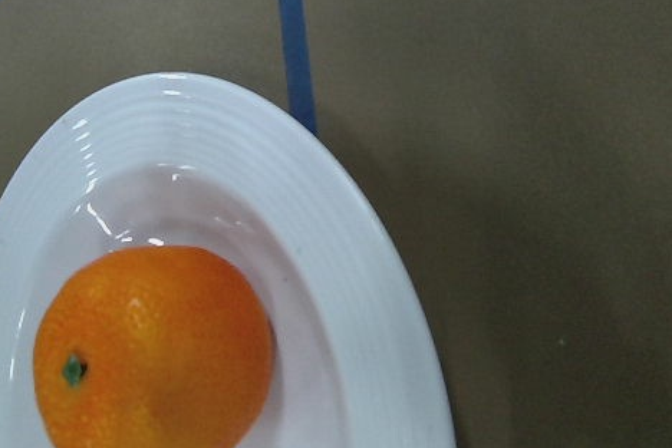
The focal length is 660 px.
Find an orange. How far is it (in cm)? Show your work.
Pixel: (154, 345)
Edges: (35, 382), (271, 349)
Span in pixels = sqrt((271 - 35)^2 + (382 - 349)^2) = 238 px
Actual span ≈ 7.1 cm
Depth = focal length * actual span / span in pixels = 660 * 7.1 / 238 = 19.7 cm
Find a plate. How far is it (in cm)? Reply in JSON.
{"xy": [167, 158], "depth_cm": 21.9}
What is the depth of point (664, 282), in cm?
15.0
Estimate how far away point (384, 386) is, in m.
0.157
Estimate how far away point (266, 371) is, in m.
0.202
